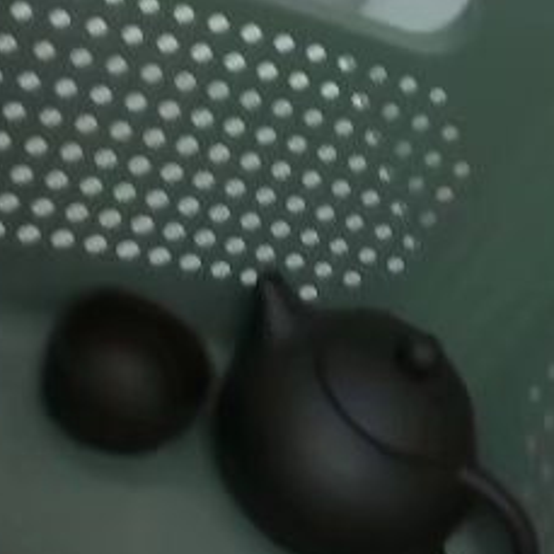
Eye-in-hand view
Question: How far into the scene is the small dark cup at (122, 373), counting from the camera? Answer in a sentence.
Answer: The small dark cup at (122, 373) lies at roughly 41.7cm from the camera.

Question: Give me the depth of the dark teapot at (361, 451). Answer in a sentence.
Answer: The range from the camera to the dark teapot at (361, 451) is 40.6cm.

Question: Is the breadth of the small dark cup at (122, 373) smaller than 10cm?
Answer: yes

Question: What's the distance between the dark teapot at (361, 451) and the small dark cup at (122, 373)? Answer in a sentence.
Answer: The direct distance between the dark teapot at (361, 451) and the small dark cup at (122, 373) works out to 7.2cm.

